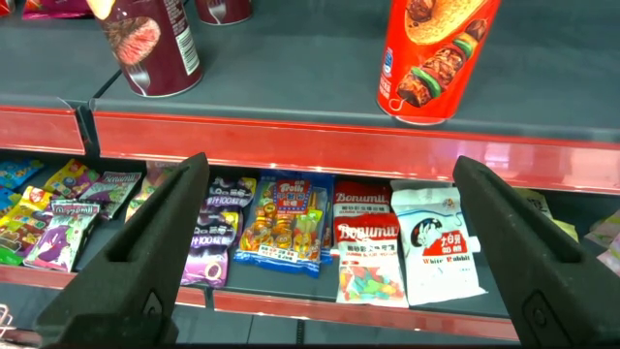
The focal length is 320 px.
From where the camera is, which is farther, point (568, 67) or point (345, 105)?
point (568, 67)

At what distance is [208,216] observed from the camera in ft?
2.155

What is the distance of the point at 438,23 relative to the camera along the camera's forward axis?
19.2 centimetres

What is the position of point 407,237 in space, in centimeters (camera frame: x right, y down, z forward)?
(18.0, 10.3, 58.7)

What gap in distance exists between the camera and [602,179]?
23.9cm

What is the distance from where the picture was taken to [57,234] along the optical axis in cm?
65.4

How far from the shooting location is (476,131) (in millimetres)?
245

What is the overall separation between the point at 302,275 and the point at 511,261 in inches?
20.33

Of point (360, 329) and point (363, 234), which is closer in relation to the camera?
point (363, 234)

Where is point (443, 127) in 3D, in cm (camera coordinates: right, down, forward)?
(10.3, -4.1, 24.5)

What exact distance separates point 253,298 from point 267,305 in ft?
0.099

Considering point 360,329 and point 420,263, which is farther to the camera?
point 360,329

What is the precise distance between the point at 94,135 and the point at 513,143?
343 mm

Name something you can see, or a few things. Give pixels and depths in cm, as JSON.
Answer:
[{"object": "red shelf lip", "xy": [320, 141], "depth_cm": 25.1}, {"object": "snack packets", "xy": [290, 228], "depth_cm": 61.1}]

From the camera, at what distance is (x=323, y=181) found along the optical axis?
0.686m

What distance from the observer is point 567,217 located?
0.659 meters

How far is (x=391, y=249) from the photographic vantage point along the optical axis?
581 millimetres

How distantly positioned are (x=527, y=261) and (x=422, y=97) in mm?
166
